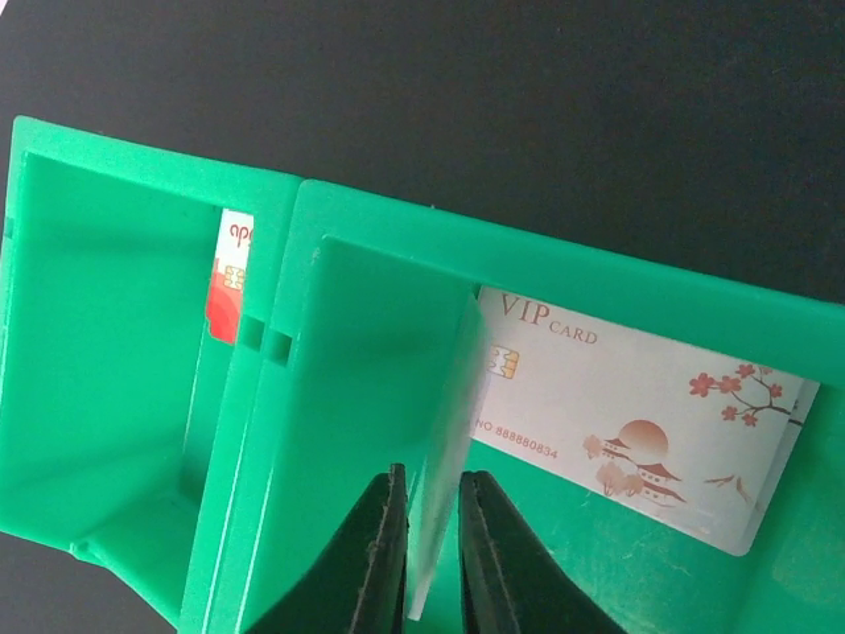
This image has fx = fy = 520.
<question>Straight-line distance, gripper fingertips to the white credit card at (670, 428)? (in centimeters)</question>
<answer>7.8</answer>
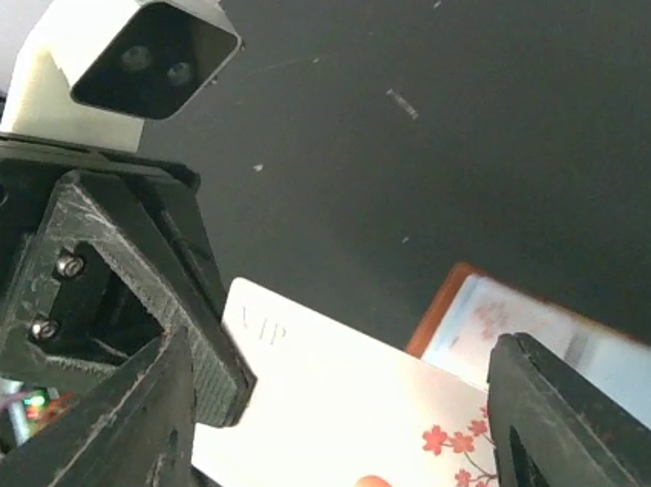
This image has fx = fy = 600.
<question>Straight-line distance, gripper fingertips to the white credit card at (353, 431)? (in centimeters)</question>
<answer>5.8</answer>
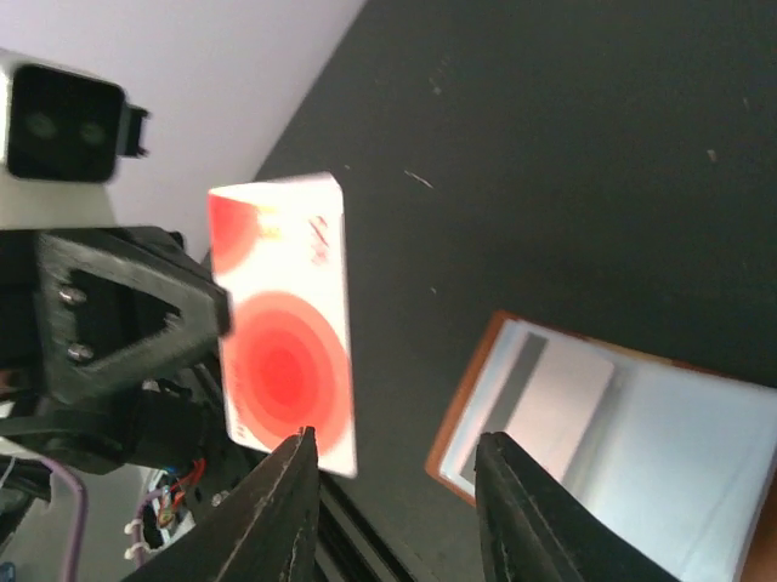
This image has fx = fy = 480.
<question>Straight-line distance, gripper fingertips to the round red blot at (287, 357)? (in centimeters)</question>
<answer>5.9</answer>
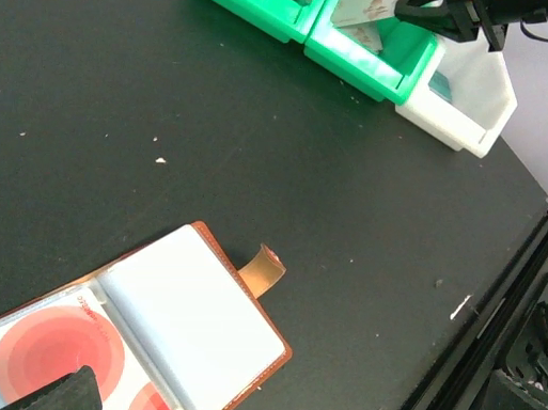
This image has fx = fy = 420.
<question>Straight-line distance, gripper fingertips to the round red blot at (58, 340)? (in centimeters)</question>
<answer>14.7</answer>
